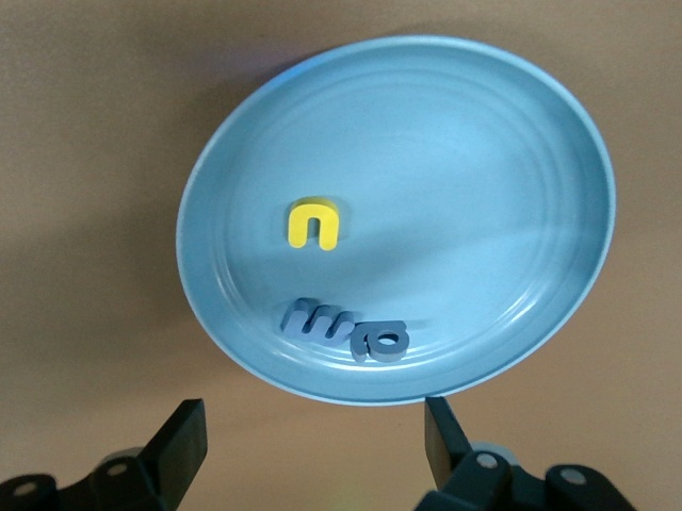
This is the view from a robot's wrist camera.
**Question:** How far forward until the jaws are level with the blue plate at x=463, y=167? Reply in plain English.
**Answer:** 3.4 cm from the fingertips.

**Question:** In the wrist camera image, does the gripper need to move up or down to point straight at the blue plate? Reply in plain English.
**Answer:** I'd say up.

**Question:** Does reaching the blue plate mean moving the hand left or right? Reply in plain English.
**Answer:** I'd say right.

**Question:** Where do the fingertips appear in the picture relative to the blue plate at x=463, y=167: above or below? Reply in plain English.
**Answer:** In the picture, the fingertips are below the blue plate at x=463, y=167.

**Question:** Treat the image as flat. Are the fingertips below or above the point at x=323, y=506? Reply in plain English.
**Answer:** The fingertips appear above the point at x=323, y=506 in the image.

